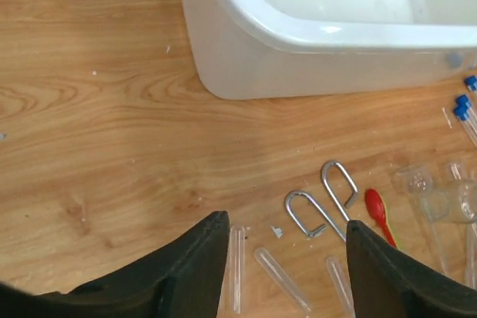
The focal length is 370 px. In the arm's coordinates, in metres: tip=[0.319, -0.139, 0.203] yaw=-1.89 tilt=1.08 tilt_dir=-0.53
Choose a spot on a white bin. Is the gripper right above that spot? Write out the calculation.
White bin: at (286, 20)
Spot straight below the gripper: (209, 230)
Gap right in the picture ≈ 0.002 m
Gap up in the picture ≈ 0.094 m
Picture right, in the arm's axes = (cos(yaw), sin(yaw)) = (cos(-1.89), sin(-1.89)) = (-0.314, -0.949)
Picture up, in the arm's axes = (-sin(yaw), cos(yaw)) = (0.949, -0.314)
Move = gap right · picture right + gap up · picture up = 0.002 · (-0.314, -0.949) + 0.094 · (0.949, -0.314) = (0.089, -0.031) m
New position = tip + move = (0.319, -0.139) + (0.089, -0.031) = (0.408, -0.170) m
Length of the move = √(0.089² + (-0.031)²) = 0.094 m
Lined up (within 0.02 m)? 0.094 ≥ 0.02, so no
